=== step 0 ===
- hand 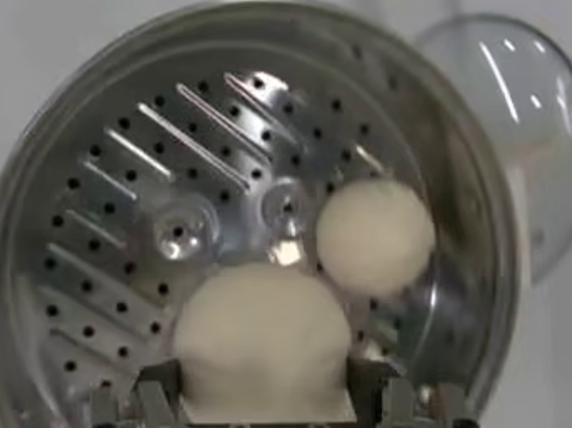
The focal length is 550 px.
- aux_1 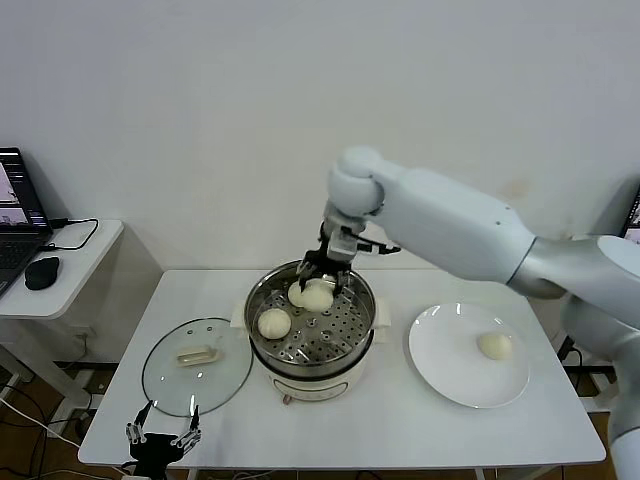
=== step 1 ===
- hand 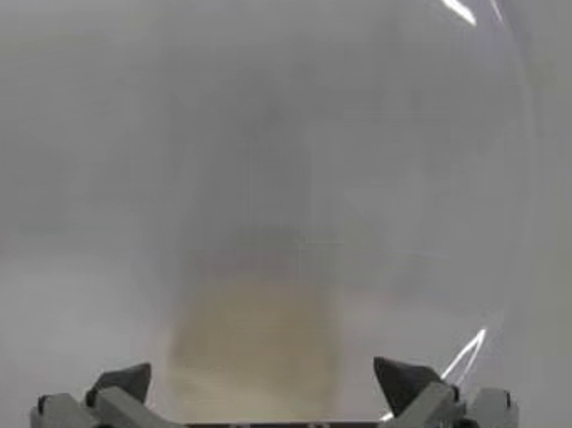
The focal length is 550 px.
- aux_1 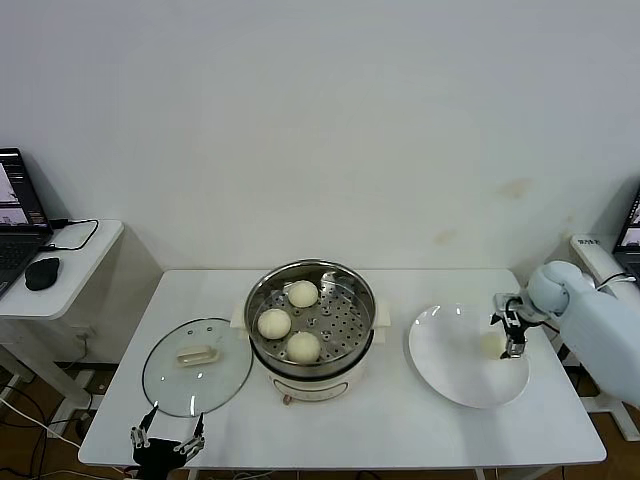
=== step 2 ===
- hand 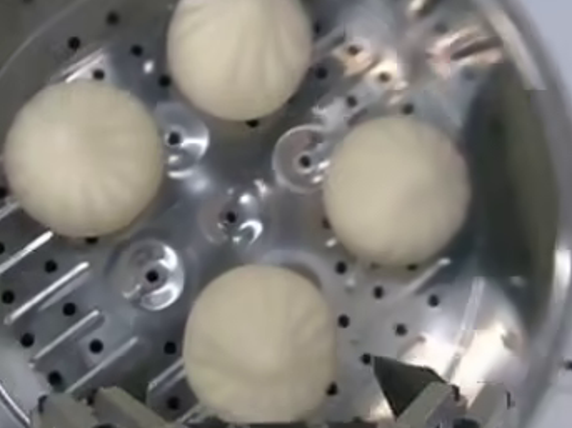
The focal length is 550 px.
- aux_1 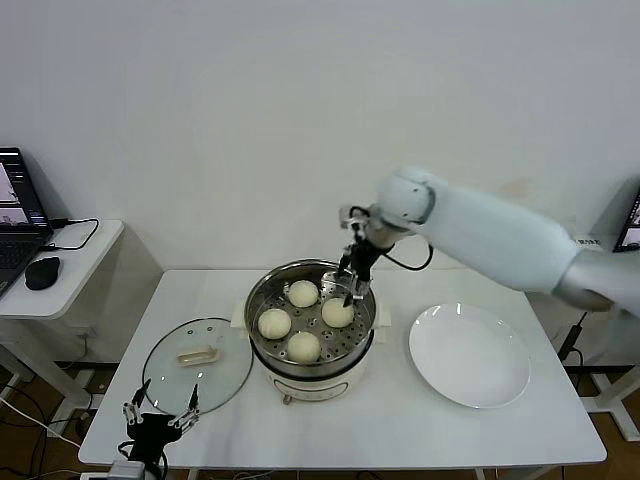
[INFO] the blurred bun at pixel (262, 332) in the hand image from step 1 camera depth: 10.4 inches
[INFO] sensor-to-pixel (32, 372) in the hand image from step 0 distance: 11.8 inches
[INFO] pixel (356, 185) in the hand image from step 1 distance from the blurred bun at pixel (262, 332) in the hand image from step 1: 3.3 inches
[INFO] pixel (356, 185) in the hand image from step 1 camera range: 10.7 inches
